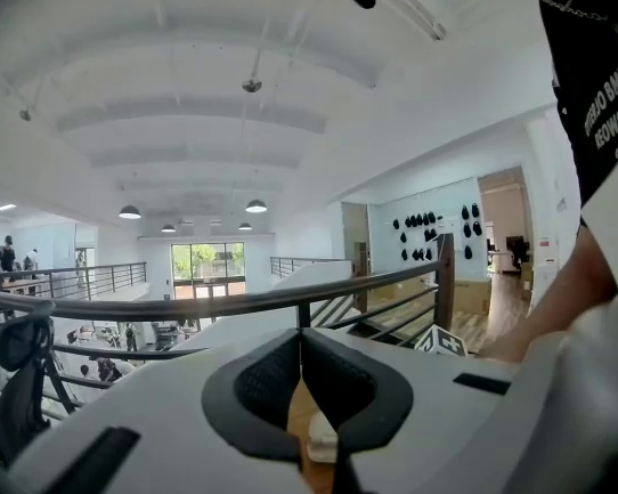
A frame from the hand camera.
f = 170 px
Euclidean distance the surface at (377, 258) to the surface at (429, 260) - 135 cm
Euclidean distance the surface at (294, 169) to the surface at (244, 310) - 449 cm
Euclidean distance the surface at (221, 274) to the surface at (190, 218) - 241 cm
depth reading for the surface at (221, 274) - 619 cm
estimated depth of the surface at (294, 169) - 445 cm
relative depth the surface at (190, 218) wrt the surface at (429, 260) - 190 cm
